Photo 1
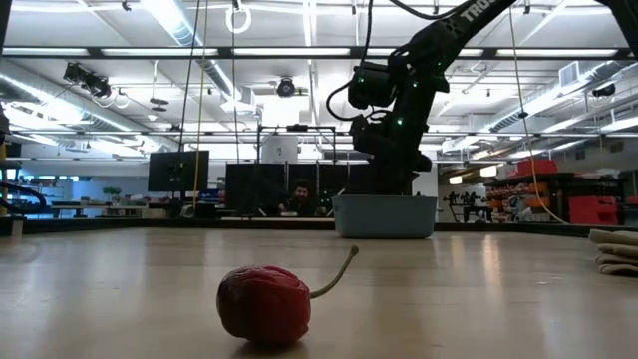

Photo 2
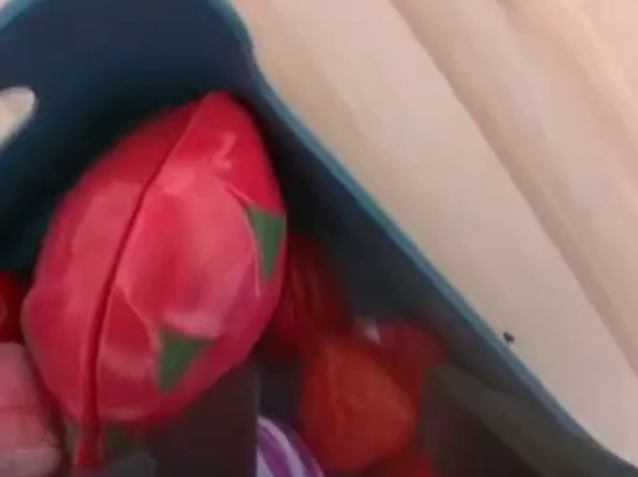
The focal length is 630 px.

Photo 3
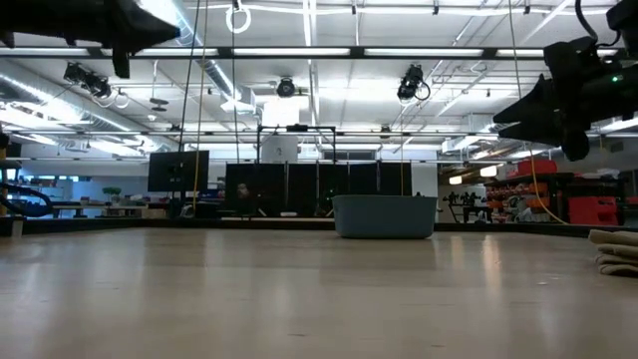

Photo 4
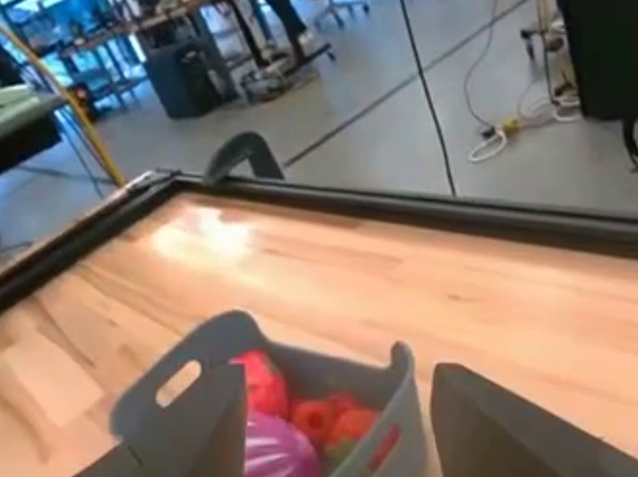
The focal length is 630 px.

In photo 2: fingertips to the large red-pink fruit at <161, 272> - 38 millimeters
